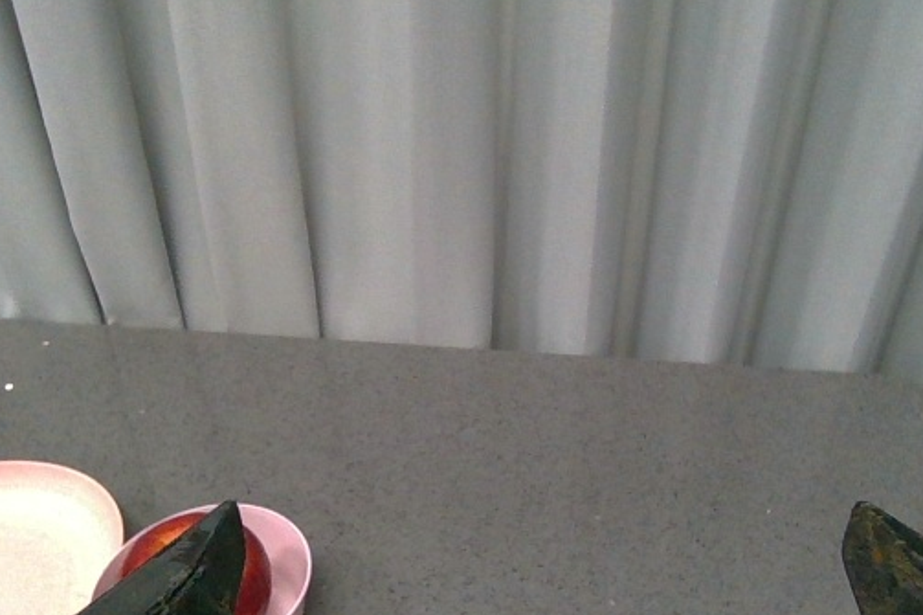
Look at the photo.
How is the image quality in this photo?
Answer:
The photo is somewhat grainy and soft, with fairly dull, even lighting.
Teleop check: in the wrist view, should I jog up or down to line up with the bowl seen at (283,595), and how far? Use cm. A rough figure will do. Answer in a sentence.
Answer:
To line the gripper up with the bowl seen at (283,595) in its own frame, it must move 26 centimeters down.
I need to center on the bowl seen at (283,595). Shift left or right? Answer in a sentence.
Answer:
For alignment with the bowl seen at (283,595), the direction of travel is left.
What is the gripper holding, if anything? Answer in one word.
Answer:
Nothing
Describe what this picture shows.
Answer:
A dark gray speckled surface in front of a light gray curtain, with a pale pink dish and a pink bowl holding a round red object at the lower left, and dark gripper fingertips at the bottom edge.
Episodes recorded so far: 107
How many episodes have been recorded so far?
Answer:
So far, 107 episodes have been recorded.
